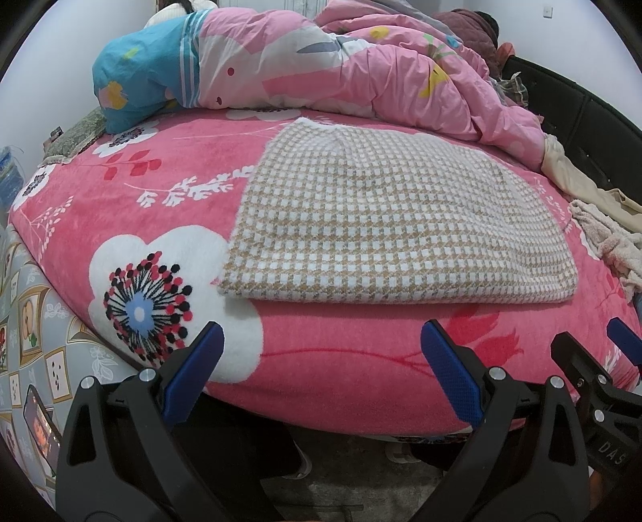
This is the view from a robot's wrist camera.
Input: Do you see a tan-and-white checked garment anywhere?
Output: yep
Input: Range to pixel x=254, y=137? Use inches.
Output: roughly 16.2 inches
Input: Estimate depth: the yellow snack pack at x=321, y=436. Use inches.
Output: no yellow snack pack in this image
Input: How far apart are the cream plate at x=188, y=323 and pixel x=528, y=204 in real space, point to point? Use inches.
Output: cream plate not found
